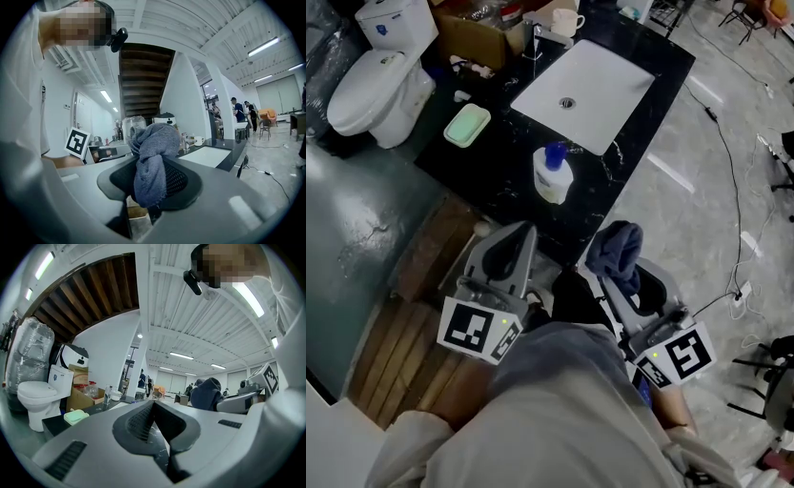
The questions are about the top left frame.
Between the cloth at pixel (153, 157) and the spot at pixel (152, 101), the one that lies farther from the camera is the spot at pixel (152, 101).
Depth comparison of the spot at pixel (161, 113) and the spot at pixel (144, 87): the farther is the spot at pixel (161, 113).
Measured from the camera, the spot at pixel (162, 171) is 0.08 meters away.
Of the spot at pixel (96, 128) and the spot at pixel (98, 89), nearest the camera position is the spot at pixel (98, 89).
